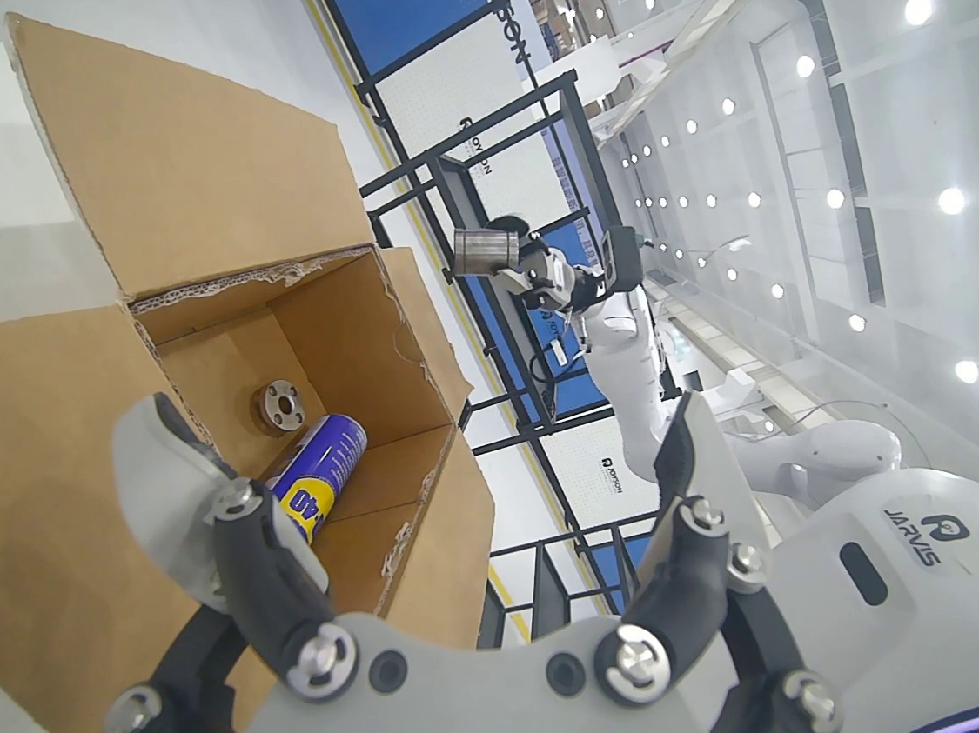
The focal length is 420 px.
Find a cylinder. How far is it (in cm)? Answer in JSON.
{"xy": [482, 251], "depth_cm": 45.8}
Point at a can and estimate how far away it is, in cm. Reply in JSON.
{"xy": [324, 458], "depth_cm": 40.0}
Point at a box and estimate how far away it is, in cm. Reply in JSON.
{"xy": [219, 203], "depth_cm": 23.2}
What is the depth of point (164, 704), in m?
0.065
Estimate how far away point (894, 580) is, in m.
0.331
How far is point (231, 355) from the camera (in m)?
0.406
